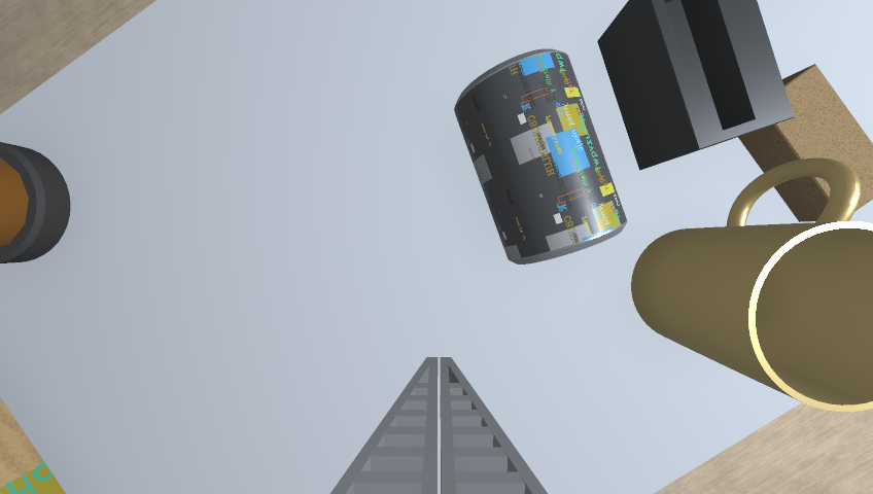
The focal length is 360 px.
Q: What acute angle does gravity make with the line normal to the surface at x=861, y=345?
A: Roughly 90°.
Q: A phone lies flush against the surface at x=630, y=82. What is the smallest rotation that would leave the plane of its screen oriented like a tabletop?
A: Roughly 90°.
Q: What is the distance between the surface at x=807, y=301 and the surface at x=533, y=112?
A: Roughly 201 millimetres.
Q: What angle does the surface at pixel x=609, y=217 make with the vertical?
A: Roughly 62°.
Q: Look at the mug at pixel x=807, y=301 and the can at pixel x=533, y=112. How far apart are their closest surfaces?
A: Roughly 39 millimetres.
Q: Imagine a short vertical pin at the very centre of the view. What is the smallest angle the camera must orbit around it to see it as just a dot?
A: Roughly 2°.
